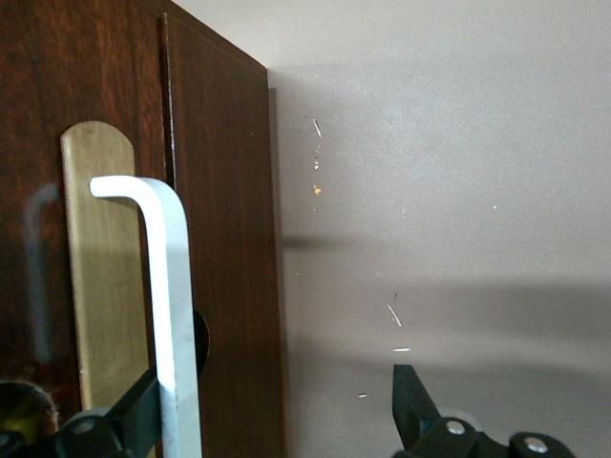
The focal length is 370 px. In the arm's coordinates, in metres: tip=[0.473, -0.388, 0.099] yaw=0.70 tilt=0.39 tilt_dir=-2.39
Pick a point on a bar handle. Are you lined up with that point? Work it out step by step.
Bar handle: pixel (173, 316)
Going straight down, the gripper lands at: (351, 304)
Error right in the image ~ -0.022 m
Error up in the image ~ 0.037 m, ignoring height (the point only appears below the landing spot because of the viewpoint)
Image right, in the arm's axes = (cos(yaw), sin(yaw)) = (cos(0.70), sin(0.70)) = (0.765, 0.644)
Image up, in the arm's axes = (-sin(yaw), cos(yaw)) = (-0.644, 0.765)
Move = error right * image right + error up * image up = -0.022 * (0.765, 0.644) + 0.037 * (-0.644, 0.765) = (-0.041, 0.014) m
Goal = tip + move = (0.473, -0.388) + (-0.041, 0.014) = (0.432, -0.374) m
Distance to move = sqrt((-0.041)**2 + 0.014**2) = 0.043 m
Lined up (within 0.02 m)? 0.043 >= 0.02, so no
